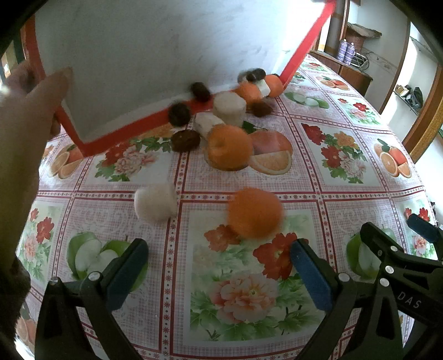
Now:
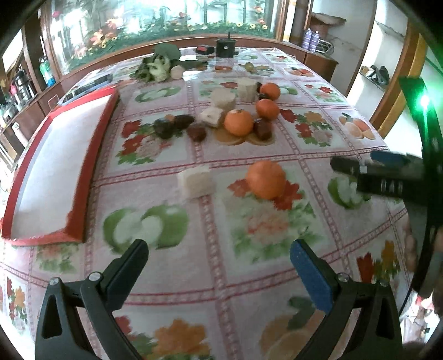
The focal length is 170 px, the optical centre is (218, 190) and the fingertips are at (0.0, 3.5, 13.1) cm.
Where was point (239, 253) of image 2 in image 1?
[197, 324]
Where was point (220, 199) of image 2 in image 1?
[192, 249]
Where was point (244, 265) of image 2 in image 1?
[199, 339]
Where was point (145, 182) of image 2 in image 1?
[114, 206]
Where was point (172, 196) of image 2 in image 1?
[136, 231]
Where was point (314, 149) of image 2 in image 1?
[340, 186]
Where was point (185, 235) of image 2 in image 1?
[139, 285]
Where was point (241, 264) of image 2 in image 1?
[196, 337]
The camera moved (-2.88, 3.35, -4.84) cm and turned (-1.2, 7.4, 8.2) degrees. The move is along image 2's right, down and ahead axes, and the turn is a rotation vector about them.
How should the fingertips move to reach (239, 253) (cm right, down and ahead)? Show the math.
Same point in image 1: (197, 324)
Lens distortion: too large to triangulate
Depth by eye ≈ 13.1 cm
Right of the camera ≈ 1.7 cm
Down from the camera ≈ 5.1 cm
From the fingertips = (right, down, depth) - fingertips = (1.7, 5.1, 13.1) - (0.0, 3.5, 13.1) = (1.7, 1.6, 0.0) cm
Between the fingers? maybe
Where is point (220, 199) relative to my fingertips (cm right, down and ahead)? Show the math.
Same point in image 1: (192, 249)
Lens distortion: small
Corrected for the turn = (192, 249) rotated by (1.2, -7.4, -8.2) degrees = (178, 251)
Parallax in y = 251 - 199 = 52 px
Pixels from centre = 251 - 190 = 61 px
Depth = (focal length * move down - pixels from centre * move ahead) / parallax = (170 * 3.35 - 61 * (-4.84)) / 52 = (569.5 - (-295.24)) / 52 = 864.74 / 52 = 16.6 cm
Right of the camera = (x - centre x) * depth / focal length = (220 - 218) * 16.6 / 170 = 0.2 cm
Down from the camera = (y - centre y) * depth / focal length = (199 - 190) * 16.6 / 170 = 0.9 cm
From the fingertips = (right, down, depth) - fingertips = (0.2, 0.9, 16.6) - (0.0, 3.5, 13.1) = (0.2, -2.6, 3.5) cm
Between the fingers? no
